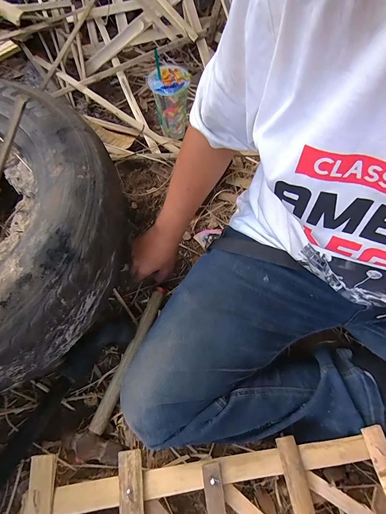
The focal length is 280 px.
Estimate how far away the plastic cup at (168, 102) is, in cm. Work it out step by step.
Edge pixels: (172, 65), (166, 137)
True size ≈ 17.2 cm
Apparent size = sqrt((172 - 166)^2 + (137 - 65)^2) = 72 px
Depth = focal length * true size / apparent size = 280 * 17.2 / 72 = 66.9 cm
